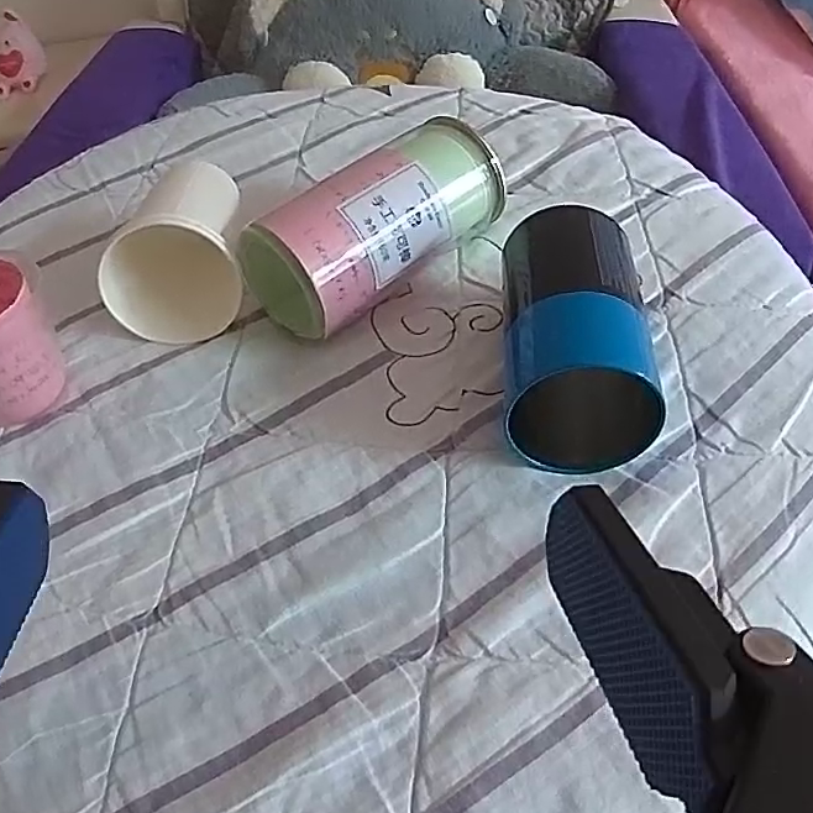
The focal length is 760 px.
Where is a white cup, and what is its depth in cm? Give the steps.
Position in the image: (172, 261)
Edge pixels: (101, 256), (233, 249)
Span in the image = sqrt((233 - 101)^2 + (256 - 249)^2) = 132 px
Real span ≈ 6.7 cm
Depth = focal length * real span / span in the image = 760 * 6.7 / 132 = 38.6 cm
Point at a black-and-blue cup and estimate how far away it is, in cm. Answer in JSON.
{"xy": [573, 340], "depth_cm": 27.4}
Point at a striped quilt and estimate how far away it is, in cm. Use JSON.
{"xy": [309, 564], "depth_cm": 28.6}
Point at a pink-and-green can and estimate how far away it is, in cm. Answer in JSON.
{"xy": [376, 223], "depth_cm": 35.8}
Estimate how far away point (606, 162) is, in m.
0.462
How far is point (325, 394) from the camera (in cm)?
35.3
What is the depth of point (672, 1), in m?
1.073
